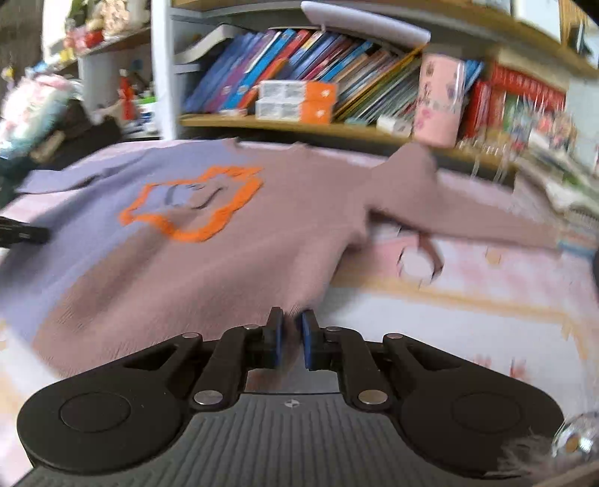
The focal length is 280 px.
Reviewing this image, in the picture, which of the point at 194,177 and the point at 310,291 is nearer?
the point at 310,291

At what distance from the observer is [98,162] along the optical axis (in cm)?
44.5

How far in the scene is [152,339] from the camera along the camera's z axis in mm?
127

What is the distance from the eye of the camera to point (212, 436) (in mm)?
45

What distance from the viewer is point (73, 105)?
18.04 inches

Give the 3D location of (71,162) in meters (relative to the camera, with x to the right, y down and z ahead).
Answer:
(-0.506, -0.203, 0.480)

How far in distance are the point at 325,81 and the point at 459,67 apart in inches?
10.18

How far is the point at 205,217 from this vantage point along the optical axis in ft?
0.844

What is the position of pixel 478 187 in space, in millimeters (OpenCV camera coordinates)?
(313, -102, 378)

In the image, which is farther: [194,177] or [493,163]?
[493,163]

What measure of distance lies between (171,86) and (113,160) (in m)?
0.202

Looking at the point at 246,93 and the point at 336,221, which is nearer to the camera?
the point at 336,221

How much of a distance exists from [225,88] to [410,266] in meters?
0.542

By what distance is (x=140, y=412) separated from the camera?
0.047m

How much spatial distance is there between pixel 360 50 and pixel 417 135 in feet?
0.640

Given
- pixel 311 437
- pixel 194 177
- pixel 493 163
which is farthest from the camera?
pixel 493 163

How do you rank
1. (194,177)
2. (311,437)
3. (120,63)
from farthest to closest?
(120,63), (194,177), (311,437)

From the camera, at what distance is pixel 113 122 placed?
587 millimetres

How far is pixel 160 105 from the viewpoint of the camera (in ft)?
1.655

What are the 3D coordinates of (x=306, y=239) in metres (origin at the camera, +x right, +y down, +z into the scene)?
(0.012, -0.007, 0.200)

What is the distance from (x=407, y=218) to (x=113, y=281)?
26.5cm

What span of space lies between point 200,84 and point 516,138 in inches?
27.39

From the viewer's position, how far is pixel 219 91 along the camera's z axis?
21.35 inches
